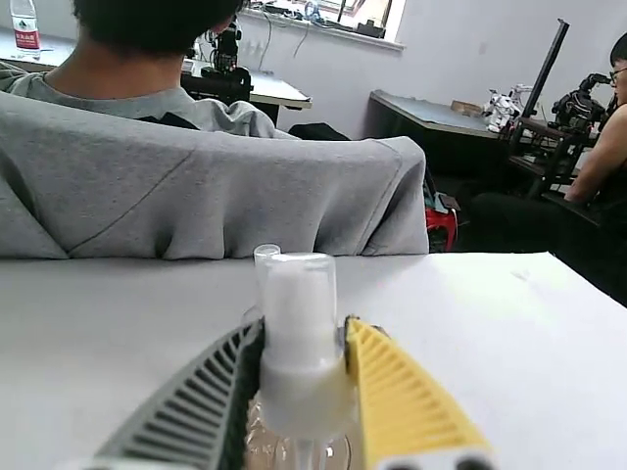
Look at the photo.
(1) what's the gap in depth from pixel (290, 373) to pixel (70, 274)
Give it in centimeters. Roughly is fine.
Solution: It's 34 cm farther away.
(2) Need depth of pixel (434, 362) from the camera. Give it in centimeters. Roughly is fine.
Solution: About 44 cm.
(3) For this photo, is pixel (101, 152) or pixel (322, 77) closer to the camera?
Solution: Pixel (101, 152) is the nearer one.
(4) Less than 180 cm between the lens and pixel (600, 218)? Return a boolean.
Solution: True
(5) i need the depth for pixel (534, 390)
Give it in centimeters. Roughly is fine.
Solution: I'd estimate 44 cm.
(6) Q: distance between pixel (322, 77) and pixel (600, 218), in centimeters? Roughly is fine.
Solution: About 122 cm apart.
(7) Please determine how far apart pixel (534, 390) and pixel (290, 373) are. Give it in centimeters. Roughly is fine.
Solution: I get 41 cm.
